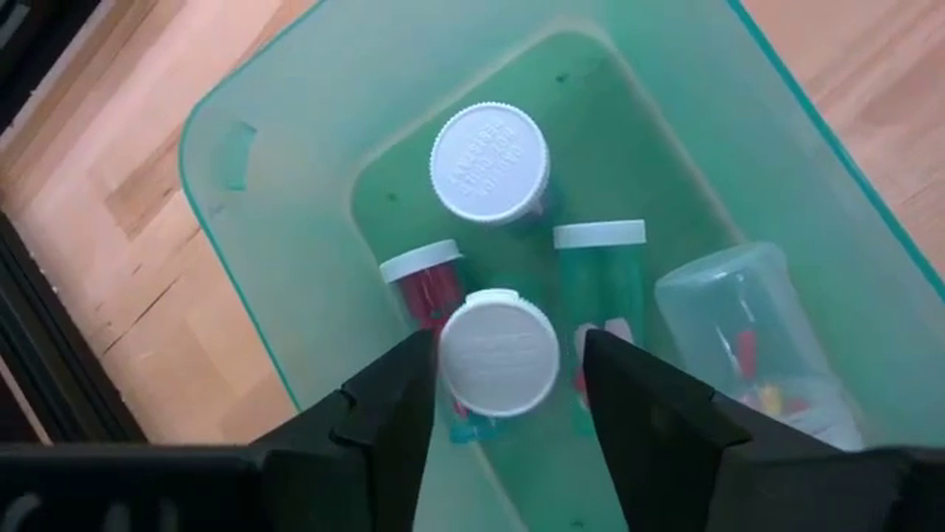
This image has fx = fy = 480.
Question: Depth-wise, which is further back, the teal bin or the upright white-capped medicine bottle?
Answer: the teal bin

Question: how wide the upright white-capped medicine bottle is? No need to be exact.
Answer: ~0.03 m

